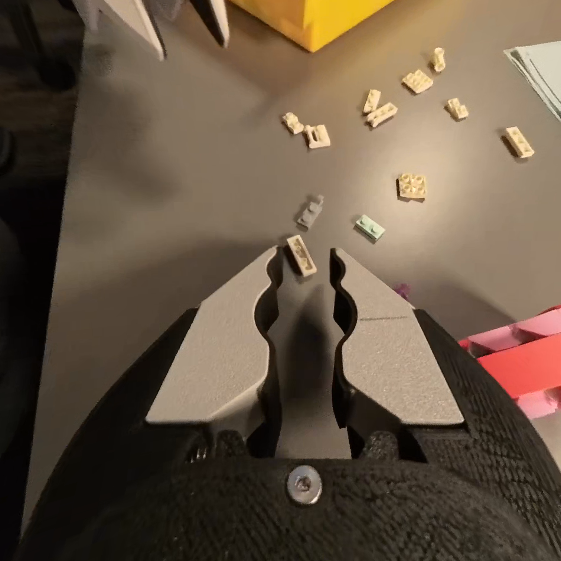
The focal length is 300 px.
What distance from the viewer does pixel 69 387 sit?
151 millimetres

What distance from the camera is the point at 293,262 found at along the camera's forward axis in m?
0.17

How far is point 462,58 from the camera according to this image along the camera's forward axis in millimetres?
225

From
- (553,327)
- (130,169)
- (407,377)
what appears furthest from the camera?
(130,169)

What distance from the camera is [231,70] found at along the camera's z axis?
0.23 m

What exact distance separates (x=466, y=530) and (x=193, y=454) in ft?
0.16

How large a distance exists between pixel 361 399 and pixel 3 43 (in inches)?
79.60

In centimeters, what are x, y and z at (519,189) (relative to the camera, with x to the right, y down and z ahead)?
(15.4, -5.9, 17.7)

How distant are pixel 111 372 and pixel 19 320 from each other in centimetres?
11.6

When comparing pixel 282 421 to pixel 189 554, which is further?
pixel 282 421

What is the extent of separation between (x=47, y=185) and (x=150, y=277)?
0.25 metres

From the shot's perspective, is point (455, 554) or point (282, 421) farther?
point (282, 421)

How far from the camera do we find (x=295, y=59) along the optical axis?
23.2cm

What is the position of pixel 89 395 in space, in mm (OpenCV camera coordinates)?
(-87, 54, 149)

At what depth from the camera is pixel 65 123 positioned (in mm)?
1190

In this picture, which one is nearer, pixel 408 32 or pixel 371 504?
pixel 371 504

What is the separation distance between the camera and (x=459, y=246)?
0.17 meters

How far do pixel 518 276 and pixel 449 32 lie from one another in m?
0.22

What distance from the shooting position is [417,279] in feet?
0.53

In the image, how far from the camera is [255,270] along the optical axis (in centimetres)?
11.6

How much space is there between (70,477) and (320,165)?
186mm

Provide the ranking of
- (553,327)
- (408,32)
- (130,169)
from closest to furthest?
(553,327), (130,169), (408,32)

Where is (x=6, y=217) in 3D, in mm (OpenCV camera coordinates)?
(-246, -58, 296)
